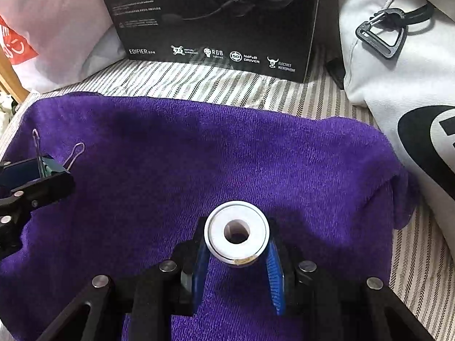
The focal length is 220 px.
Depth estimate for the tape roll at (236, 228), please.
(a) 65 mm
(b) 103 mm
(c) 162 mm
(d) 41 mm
(b) 103 mm

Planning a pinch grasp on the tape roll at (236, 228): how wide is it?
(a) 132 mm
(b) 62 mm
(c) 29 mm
(c) 29 mm

